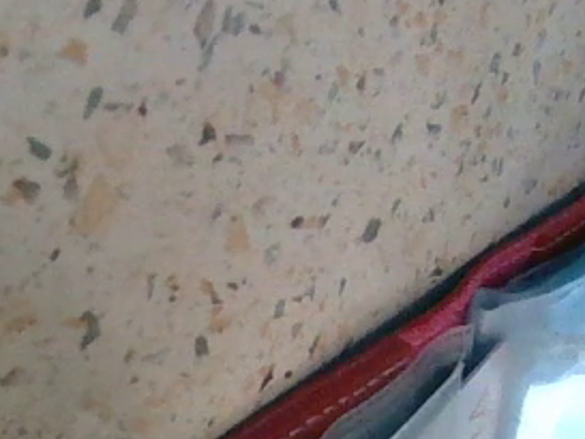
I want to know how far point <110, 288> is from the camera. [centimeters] The depth is 7.1 centimeters.
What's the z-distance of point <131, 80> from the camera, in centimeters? Roughly 6.6 centimeters.
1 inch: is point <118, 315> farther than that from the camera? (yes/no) yes
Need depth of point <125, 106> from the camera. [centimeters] 6.6 centimeters from the camera.
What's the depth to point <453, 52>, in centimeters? About 10.9 centimeters from the camera.
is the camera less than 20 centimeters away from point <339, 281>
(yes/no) yes
